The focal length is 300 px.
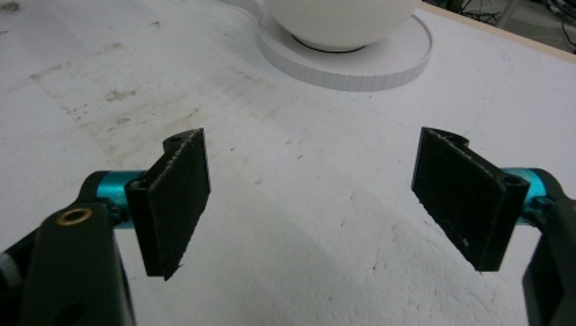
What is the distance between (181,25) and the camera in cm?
29.5

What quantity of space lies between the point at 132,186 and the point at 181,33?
0.258m

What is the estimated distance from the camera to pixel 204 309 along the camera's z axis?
0.431ft

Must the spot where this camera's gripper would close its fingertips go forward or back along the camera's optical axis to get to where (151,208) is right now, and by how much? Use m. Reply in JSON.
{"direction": "back", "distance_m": 0.040}

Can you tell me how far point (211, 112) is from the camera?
21.4cm

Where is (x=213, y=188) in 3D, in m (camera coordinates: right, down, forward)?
(-0.043, 0.015, 0.173)

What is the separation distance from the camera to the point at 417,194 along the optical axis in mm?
114

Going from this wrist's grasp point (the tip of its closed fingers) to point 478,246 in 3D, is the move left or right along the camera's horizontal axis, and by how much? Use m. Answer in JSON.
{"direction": "right", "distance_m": 0.043}

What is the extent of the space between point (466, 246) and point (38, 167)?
0.728ft

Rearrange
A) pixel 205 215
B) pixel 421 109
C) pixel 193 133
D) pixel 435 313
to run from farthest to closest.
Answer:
1. pixel 421 109
2. pixel 205 215
3. pixel 435 313
4. pixel 193 133

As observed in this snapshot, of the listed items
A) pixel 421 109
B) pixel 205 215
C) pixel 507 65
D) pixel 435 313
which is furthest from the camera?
pixel 507 65

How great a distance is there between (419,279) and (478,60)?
0.238m

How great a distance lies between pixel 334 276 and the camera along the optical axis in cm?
14.4

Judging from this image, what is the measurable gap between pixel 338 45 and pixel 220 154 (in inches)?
5.08

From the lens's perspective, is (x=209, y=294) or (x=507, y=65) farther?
(x=507, y=65)

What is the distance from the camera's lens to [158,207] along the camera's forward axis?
0.075m

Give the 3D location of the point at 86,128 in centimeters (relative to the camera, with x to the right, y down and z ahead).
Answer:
(-13.6, -2.3, 19.9)

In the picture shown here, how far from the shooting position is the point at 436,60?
276 millimetres

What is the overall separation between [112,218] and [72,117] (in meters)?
0.173

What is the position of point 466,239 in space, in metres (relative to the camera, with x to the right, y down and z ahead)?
(0.052, 0.022, 0.084)

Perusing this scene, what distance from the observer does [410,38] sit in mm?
274

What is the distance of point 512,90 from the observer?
252 millimetres

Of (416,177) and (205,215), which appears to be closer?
(416,177)

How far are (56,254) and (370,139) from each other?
18.3 cm

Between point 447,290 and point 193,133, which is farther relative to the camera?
point 447,290

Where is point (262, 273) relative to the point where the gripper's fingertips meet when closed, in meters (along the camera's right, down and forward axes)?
(-0.021, 0.047, 0.030)

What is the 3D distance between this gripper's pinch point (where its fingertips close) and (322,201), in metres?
0.061
